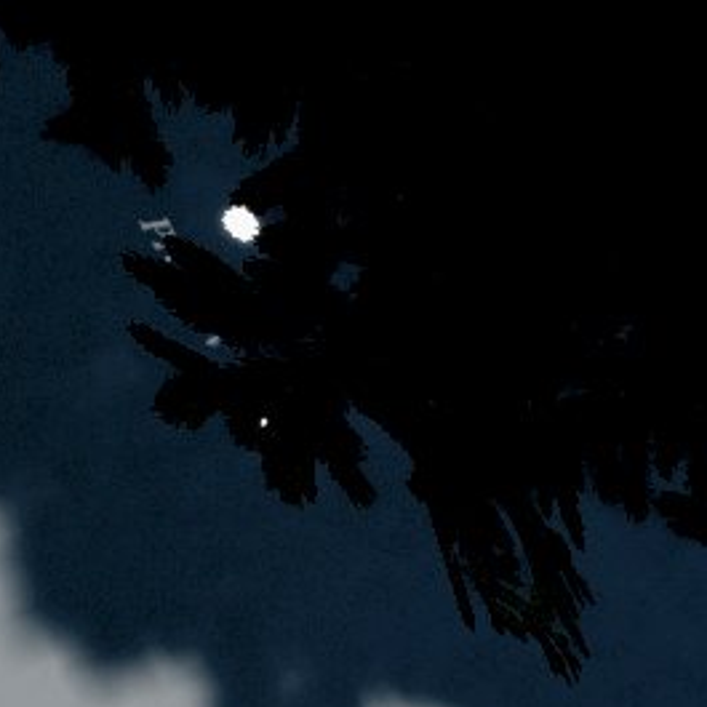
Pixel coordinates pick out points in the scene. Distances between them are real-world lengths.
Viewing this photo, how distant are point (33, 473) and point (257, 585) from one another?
33.4 inches

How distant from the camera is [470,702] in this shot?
10.1 ft

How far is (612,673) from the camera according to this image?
3547 mm

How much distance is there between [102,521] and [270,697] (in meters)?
0.82

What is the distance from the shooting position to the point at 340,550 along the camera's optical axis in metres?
3.19

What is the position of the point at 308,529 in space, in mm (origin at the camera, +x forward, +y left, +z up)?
(3160, 173, -678)

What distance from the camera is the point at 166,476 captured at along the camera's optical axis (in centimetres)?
299

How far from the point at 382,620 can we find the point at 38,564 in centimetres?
127

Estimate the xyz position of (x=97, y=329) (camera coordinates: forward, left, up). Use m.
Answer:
(3.20, 0.95, 0.06)

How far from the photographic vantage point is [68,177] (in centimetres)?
355

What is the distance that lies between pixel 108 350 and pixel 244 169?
1.30 meters

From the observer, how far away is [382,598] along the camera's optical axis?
3.16 m

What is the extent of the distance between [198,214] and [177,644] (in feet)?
6.23

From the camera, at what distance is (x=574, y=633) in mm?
2013

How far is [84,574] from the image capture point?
8.63ft

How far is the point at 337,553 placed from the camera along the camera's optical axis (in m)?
3.18

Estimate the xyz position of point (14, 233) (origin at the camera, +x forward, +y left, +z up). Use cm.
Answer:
(327, 125, 41)
